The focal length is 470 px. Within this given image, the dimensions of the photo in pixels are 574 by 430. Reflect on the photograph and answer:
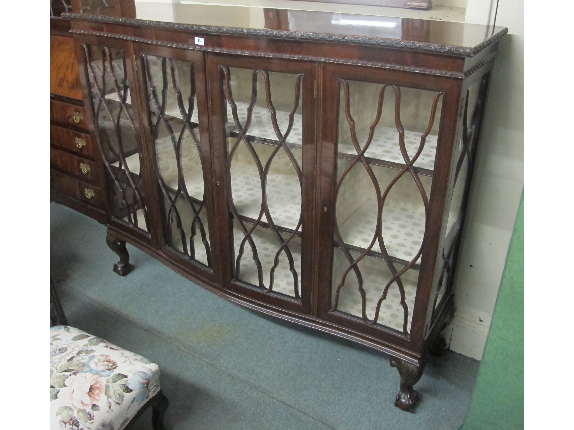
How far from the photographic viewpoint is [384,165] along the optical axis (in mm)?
1180

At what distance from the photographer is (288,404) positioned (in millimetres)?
1505

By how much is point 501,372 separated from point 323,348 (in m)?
0.70

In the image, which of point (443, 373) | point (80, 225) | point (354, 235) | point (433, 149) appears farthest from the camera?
point (80, 225)

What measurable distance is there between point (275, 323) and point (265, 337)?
3.5 inches

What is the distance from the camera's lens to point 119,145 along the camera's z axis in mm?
1779

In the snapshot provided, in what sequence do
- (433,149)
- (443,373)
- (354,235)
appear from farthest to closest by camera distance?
(443,373) > (354,235) > (433,149)

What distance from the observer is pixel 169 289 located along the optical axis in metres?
2.03

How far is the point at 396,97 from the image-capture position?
1.08 meters

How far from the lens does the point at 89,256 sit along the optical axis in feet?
7.43

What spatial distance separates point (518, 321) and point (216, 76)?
992 millimetres

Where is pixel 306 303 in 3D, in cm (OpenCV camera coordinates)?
(6, 29, 151)

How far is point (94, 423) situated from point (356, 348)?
0.94m

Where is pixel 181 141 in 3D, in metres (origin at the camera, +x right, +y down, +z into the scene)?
(-0.35, -0.24, 1.54)

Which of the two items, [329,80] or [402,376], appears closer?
[329,80]

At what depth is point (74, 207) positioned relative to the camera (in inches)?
98.1

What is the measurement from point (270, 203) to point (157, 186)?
512mm

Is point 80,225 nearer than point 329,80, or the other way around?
point 329,80

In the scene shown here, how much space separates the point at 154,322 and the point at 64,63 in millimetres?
1255

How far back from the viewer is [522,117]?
49.2 inches

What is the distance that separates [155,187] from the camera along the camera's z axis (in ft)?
5.62

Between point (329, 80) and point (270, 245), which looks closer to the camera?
point (329, 80)

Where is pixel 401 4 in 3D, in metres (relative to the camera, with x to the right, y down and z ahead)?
(0.35, -0.64, 1.41)
